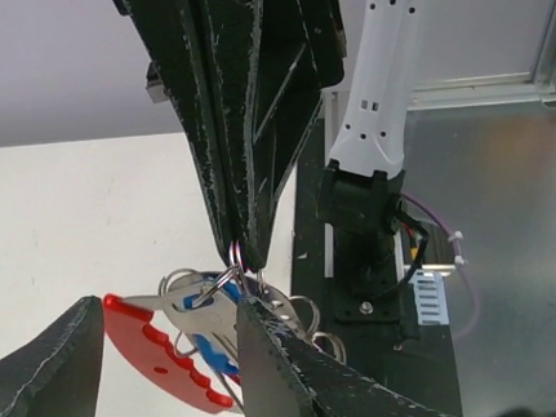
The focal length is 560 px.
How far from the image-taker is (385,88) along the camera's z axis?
21.02 inches

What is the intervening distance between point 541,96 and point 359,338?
1.482 feet

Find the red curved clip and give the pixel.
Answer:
(160,358)

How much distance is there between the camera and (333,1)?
200 millimetres

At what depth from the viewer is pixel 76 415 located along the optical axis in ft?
0.327

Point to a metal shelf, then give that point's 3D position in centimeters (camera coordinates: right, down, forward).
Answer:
[554,249], at (29.9, 4.7, 67.3)

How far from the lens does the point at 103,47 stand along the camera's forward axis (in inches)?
32.45

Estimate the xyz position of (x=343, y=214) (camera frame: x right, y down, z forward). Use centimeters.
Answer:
(6.4, 0.7, 59.1)

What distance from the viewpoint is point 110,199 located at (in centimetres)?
79.9

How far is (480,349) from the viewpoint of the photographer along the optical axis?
23.66 inches

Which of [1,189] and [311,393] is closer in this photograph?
[311,393]

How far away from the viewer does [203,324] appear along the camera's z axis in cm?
18.1

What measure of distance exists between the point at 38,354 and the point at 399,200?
21.11 inches

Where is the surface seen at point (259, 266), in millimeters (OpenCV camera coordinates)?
(-6, 18, 175)

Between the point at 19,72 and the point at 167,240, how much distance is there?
39.8cm

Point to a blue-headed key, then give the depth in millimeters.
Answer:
[214, 346], 186 millimeters

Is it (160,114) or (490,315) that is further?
(160,114)

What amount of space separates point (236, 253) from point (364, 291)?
0.490m

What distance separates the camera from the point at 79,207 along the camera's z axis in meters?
0.795

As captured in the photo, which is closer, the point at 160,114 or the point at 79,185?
the point at 79,185
